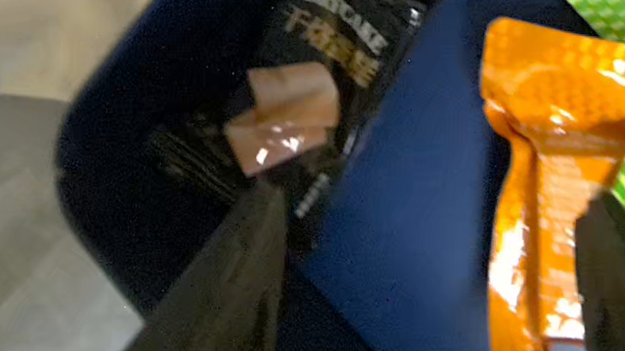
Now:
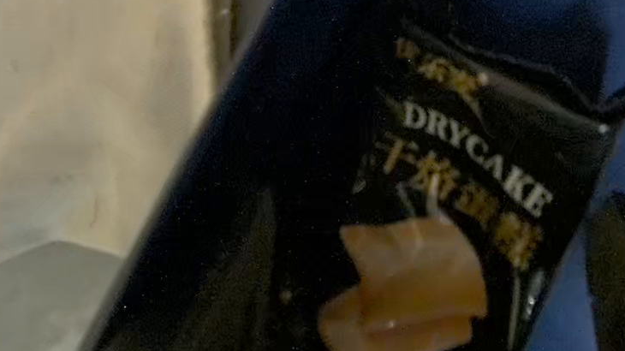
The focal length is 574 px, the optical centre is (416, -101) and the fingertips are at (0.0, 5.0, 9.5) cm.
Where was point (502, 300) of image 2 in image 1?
[348, 114]
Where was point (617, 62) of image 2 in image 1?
out of view
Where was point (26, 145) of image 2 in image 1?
out of view
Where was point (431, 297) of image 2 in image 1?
[302, 112]
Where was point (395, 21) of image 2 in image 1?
out of view
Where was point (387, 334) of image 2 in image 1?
[271, 134]
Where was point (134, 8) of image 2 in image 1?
out of view
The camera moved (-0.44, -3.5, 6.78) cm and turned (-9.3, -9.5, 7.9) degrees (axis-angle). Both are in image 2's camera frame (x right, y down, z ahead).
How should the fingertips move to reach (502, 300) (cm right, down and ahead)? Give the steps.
Same point in image 1: (348, 114)
Lens distortion: small
With the camera's turn undone = (348, 114) rotated by (9.3, 9.5, -7.9) degrees = (467, 13)
Parallax in y = 13 − 300 = -287 px
Pixels from centre = 13 − (-101) = 114 px
Depth = (focal length × move down − pixels from centre × move ahead) / parallax = (574 × (-3.5) − 114 × 6.78) / (-287) = (-2009 − 772.92) / (-287) = -2781.92 / (-287) = 9.7 cm
Right of the camera ≈ 1.5 cm
Down from the camera ≈ 6.4 cm
From the fingertips = (right, down, depth) − fingertips = (1.5, 6.4, 9.7) − (0.0, 5.0, 9.5) = (1.5, 1.4, 0.2) cm
Would the fingertips close on that exact spot? maybe
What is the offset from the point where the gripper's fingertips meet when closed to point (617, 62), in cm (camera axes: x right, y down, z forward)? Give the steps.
Same point in image 1: out of view, so can't triangulate
Depth ≈ 10.7 cm
Right of the camera = (x − centre x) × depth / focal length = (617 − 416) × 10.7 / 574 = 3.7 cm
Down from the camera = (y − centre y) × depth / focal length = (62 − (-101)) × 10.7 / 574 = 3.0 cm
From the fingertips = (right, down, depth) − fingertips = (3.7, 3.0, 10.7) − (0.0, 5.0, 9.5) = (3.7, -2.0, 1.2) cm
Would the fingertips close on that exact spot? no
